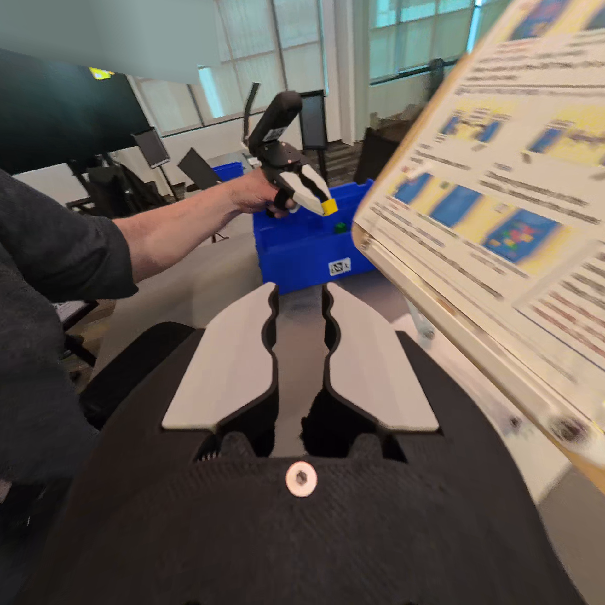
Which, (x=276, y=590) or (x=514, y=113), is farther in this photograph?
(x=514, y=113)

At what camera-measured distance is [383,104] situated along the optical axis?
4505 mm

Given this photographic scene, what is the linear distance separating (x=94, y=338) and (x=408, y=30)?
19.900 ft

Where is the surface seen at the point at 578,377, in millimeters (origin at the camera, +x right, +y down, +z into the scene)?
(142, 38, 130)

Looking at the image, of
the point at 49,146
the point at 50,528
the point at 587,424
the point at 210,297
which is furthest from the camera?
the point at 49,146

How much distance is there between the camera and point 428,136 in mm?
253

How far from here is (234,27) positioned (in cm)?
370.6

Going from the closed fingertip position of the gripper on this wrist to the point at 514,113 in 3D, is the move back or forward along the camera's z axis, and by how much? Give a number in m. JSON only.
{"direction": "forward", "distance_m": 0.049}

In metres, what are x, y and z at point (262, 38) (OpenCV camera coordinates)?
(-0.603, -4.019, 3.871)

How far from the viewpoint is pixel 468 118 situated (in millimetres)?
223

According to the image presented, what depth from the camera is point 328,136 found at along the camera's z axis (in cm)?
488.3

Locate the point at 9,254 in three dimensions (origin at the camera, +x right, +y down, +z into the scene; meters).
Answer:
(-0.340, -0.056, 0.295)

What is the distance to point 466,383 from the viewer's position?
30.7 centimetres

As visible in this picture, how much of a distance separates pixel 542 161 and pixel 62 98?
3.928 m

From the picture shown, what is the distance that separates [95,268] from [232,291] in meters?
0.223

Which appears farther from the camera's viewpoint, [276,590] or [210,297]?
[210,297]

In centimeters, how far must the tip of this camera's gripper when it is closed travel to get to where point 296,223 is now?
49.6

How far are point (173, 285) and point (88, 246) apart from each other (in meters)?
0.218

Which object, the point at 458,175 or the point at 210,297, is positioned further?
the point at 210,297

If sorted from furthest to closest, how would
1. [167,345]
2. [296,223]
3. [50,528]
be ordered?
[296,223] > [167,345] > [50,528]

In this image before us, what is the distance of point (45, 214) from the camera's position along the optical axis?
33.3cm

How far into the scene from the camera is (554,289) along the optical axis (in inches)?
5.83

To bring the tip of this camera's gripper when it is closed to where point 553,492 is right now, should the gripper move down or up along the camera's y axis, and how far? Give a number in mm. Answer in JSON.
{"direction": "down", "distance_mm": 183}

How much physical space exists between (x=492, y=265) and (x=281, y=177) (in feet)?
1.087

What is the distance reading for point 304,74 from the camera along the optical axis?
4.275 metres

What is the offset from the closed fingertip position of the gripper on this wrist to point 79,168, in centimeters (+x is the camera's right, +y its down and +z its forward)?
(-257.5, -154.6, 279.2)

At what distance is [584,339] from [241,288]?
0.488 meters
